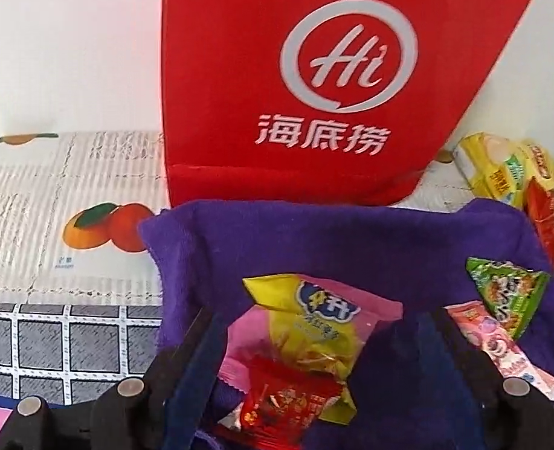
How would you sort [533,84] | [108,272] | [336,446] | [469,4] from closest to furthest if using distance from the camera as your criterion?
[469,4] < [336,446] < [108,272] < [533,84]

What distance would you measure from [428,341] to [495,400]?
35 mm

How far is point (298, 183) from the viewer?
0.296m

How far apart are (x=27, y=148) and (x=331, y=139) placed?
303mm

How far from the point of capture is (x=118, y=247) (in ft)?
0.907

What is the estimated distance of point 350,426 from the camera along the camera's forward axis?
0.217m

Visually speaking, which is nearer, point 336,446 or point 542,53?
point 336,446

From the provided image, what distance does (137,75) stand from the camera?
0.312 meters

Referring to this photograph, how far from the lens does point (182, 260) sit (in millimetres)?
241

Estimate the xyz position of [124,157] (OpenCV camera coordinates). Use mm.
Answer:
(-149, -64, 334)

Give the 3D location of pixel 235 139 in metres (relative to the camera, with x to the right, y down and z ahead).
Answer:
(-0.030, -0.060, 0.256)

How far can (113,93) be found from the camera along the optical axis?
12.62 inches

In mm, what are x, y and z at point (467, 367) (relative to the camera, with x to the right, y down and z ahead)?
(46, 36, 78)

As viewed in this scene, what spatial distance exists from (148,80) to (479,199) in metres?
0.360

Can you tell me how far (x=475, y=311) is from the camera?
0.898 feet

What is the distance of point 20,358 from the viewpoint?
20.2 centimetres

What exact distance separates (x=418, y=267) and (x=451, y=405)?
0.240 meters

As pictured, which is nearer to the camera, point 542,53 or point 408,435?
point 408,435

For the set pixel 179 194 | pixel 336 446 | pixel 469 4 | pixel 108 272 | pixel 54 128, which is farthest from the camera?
pixel 54 128

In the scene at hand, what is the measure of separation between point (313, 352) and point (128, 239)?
177mm

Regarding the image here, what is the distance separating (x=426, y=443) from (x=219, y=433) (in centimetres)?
14.2

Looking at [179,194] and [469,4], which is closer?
[469,4]

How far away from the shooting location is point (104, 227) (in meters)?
0.285
